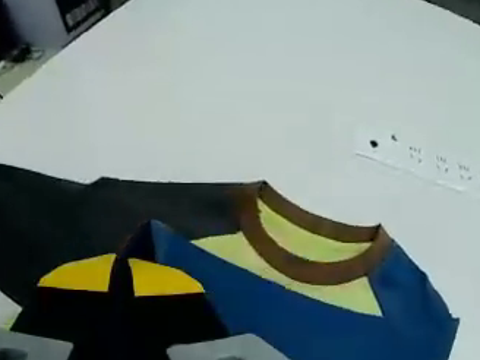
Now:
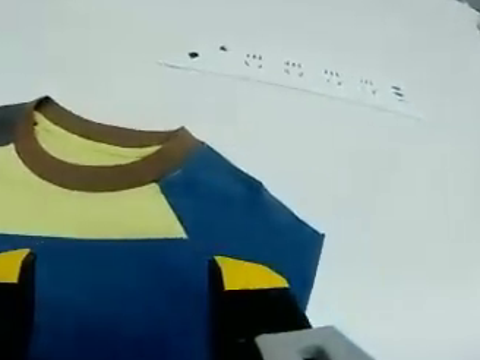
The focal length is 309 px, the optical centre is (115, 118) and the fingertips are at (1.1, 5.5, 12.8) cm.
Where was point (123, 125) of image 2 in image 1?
[332, 218]
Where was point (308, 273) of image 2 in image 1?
[447, 347]
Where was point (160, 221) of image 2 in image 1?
[369, 308]
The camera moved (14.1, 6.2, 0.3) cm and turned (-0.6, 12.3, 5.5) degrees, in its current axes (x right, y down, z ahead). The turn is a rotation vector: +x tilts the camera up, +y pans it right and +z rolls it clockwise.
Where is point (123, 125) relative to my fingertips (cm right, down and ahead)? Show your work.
In image 1: (332, 218)
Lens distortion: too large to triangulate
Depth ≈ 24.2 cm
Right of the camera = (x − centre x) × depth ÷ focal length = (123 − 115) × 24.2 ÷ 309 = 0.6 cm
Down from the camera = (y − centre y) × depth ÷ focal length = (125 − 118) × 24.2 ÷ 309 = 0.5 cm
Offset = (right, down, depth) − fingertips = (0.6, 0.5, 24.2) − (1.1, 5.5, 12.8) = (-0.5, -5.0, 11.4) cm
Is that point where the fingertips would close? no
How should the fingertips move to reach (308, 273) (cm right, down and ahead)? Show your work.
In image 1: (447, 347)
Lens distortion: too large to triangulate
Depth ≈ 13.4 cm
Right of the camera ≈ 10.9 cm
Down from the camera ≈ 8.8 cm
Offset = (right, down, depth) − fingertips = (10.9, 8.8, 13.4) − (1.1, 5.5, 12.8) = (9.8, 3.3, 0.6) cm
Is that point where the fingertips would close? no
